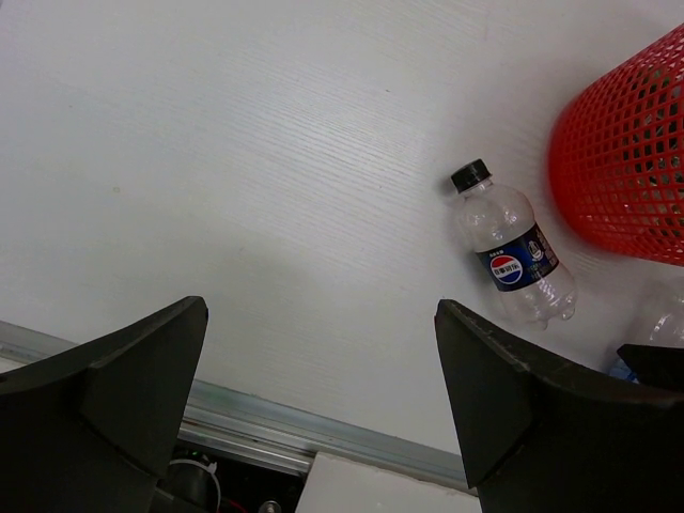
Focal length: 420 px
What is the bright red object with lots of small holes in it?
A plastic mesh basket.

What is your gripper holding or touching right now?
Nothing, it's open and empty.

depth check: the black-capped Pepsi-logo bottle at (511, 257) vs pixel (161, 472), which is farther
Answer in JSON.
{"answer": "black-capped Pepsi-logo bottle at (511, 257)"}

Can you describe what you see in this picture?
A white tabletop with an empty-looking plastic bottle lying near a red mesh basket, another clear item partly hidden at the right, and two dark gripper fingers in the foreground.

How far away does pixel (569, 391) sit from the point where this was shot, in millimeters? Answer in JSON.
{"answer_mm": 68}

